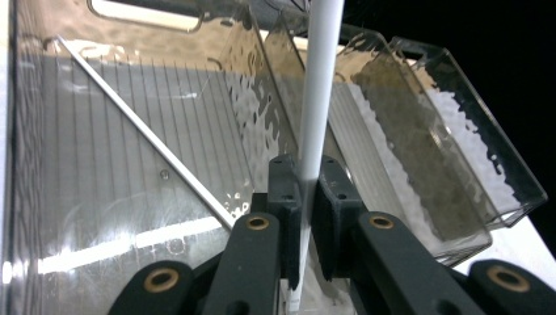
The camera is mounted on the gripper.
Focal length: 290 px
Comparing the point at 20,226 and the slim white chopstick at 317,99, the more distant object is the point at 20,226.
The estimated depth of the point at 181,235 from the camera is 206 mm.
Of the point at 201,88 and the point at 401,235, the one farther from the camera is the point at 201,88.
